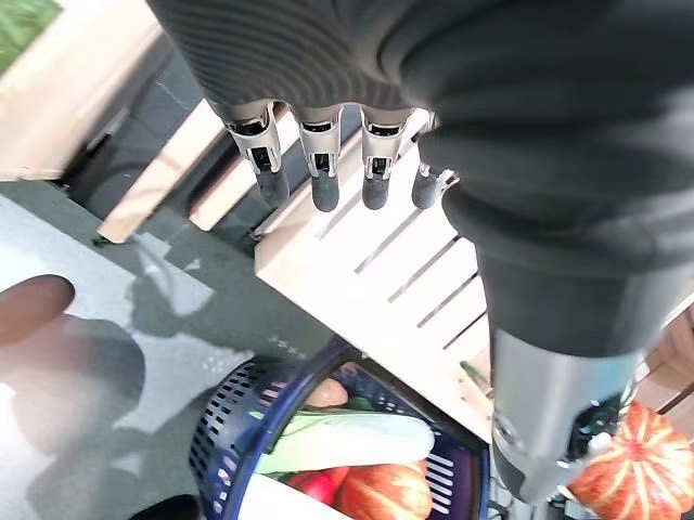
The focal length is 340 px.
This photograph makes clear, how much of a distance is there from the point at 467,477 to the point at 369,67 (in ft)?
2.394

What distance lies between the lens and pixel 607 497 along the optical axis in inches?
23.14

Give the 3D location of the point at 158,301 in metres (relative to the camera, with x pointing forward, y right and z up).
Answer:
(0.639, -0.368, -0.040)

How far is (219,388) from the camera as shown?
1.758 feet

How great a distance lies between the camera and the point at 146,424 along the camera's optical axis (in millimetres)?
619

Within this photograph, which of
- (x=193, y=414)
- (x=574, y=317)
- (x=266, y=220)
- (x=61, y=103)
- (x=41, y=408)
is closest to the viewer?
(x=574, y=317)

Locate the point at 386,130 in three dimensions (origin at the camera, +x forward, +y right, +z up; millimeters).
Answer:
(128, 12, 57)

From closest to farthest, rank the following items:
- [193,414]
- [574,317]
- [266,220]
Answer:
[574,317]
[266,220]
[193,414]

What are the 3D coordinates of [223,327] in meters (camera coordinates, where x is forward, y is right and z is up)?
(0.705, -0.272, -0.099)

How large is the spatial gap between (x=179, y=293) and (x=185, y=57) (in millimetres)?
663

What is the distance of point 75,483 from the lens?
554 millimetres

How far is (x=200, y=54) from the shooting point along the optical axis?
0.071 meters

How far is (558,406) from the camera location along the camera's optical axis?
0.249 ft

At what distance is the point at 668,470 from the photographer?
0.566m

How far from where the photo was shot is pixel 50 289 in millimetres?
528

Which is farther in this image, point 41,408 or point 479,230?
point 41,408

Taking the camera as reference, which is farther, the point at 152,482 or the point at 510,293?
the point at 152,482

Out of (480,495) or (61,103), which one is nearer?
(61,103)

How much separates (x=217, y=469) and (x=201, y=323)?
31.9 cm

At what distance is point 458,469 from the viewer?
0.650 meters

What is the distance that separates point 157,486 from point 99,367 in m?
0.243

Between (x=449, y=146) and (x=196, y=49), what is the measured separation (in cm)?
5.5

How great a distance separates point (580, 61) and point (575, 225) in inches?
0.91
